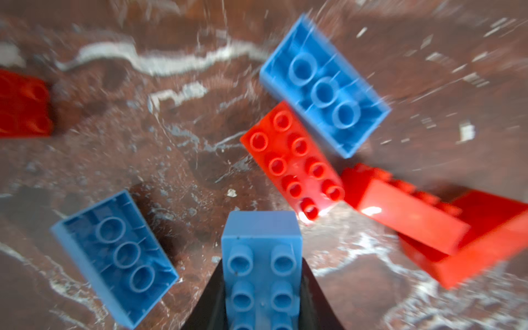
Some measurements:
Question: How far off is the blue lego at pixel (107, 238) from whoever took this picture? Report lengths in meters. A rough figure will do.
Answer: 0.10

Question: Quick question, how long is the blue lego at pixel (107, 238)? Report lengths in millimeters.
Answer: 64

